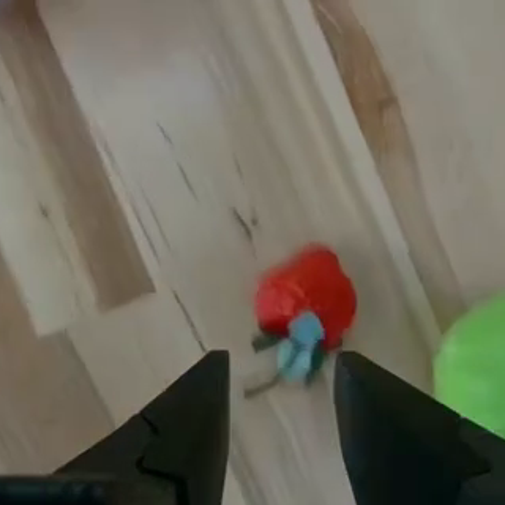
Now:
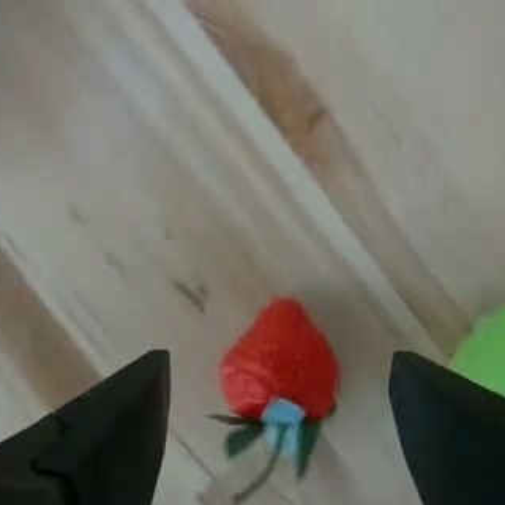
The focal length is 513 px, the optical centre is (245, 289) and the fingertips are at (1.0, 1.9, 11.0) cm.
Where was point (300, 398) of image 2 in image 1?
[323, 319]
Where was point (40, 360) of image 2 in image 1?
[100, 247]
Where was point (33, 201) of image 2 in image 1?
[131, 109]
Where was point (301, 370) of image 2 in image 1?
[328, 299]
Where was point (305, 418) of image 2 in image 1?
[321, 340]
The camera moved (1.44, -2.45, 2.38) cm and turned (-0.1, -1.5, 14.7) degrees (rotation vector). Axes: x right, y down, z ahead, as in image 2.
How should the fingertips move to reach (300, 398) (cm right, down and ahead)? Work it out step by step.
Same point in image 1: (323, 319)
Lens distortion: small
Corrected for the turn = (323, 319) rotated by (0.1, 1.5, -14.7) degrees = (342, 296)
Disparity in y = 296 - 398 = -102 px
Pixels from centre = 296 - 289 = 7 px
Depth = (focal length * move down - pixels from centre * move ahead) / disparity = (513 * (-2.45) - 7 * 2.38) / (-102) = (-1256.85 - 16.66) / (-102) = -1273.51 / (-102) = 12.5 cm
Right of the camera = (x - centre x) * depth / focal length = (300 - 245) * 12.5 / 513 = 1.3 cm
Down from the camera = (y - centre y) * depth / focal length = (398 - 289) * 12.5 / 513 = 2.7 cm
Offset = (right, down, depth) - fingertips = (1.3, 2.7, 12.5) - (1.0, 1.9, 11.0) = (0.3, 0.8, 1.5) cm
Would closing now pinch that exact spot? maybe
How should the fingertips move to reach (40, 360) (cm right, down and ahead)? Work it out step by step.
Same point in image 1: (100, 247)
Lens distortion: small
Corrected for the turn = (100, 247) rotated by (0.1, 1.5, -14.7) degrees = (108, 283)
Disparity in y = 283 - 360 = -77 px
Pixels from centre = 283 - 289 = -6 px
Depth = (focal length * move down - pixels from centre * move ahead) / disparity = (513 * (-2.45) - (-6) * 2.38) / (-77) = (-1256.85 - (-14.28)) / (-77) = -1242.57 / (-77) = 16.1 cm
Right of the camera = (x - centre x) * depth / focal length = (40 - 245) * 16.1 / 513 = -6.4 cm
Down from the camera = (y - centre y) * depth / focal length = (360 - 289) * 16.1 / 513 = 2.2 cm
Offset = (right, down, depth) - fingertips = (-6.4, 2.2, 16.1) - (1.0, 1.9, 11.0) = (-7.4, 0.3, 5.1) cm
Would closing now pinch that exact spot? no
